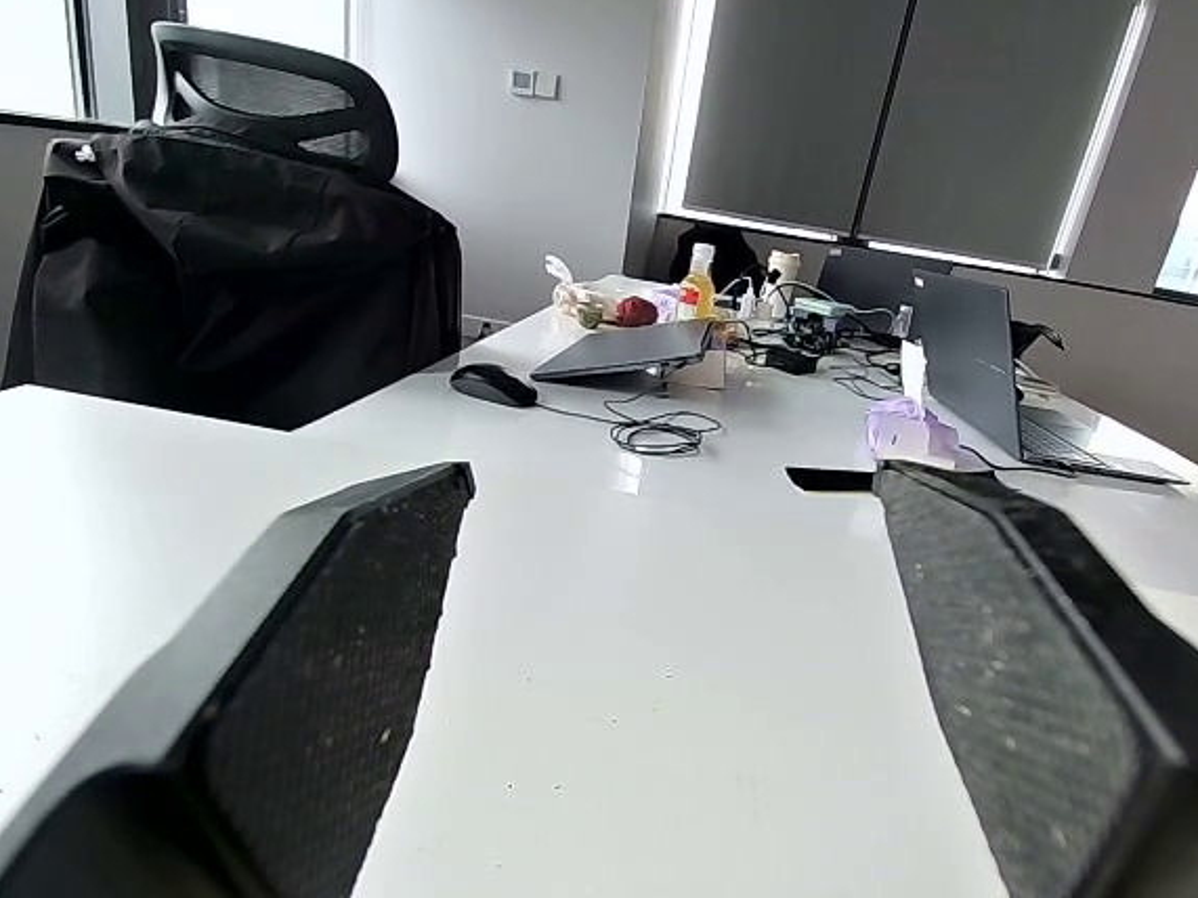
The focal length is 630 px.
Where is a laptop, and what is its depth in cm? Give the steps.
Position in the image: (624, 357)
Edges: (550, 359), (707, 340)
Span in the image = sqrt((707 - 550)^2 + (359 - 340)^2) = 158 px
Real span: about 22.9 cm
Depth = focal length * real span / span in the image = 630 * 22.9 / 158 = 91.3 cm
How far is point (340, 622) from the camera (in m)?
0.066
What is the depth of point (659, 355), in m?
0.836
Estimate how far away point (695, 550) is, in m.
0.492
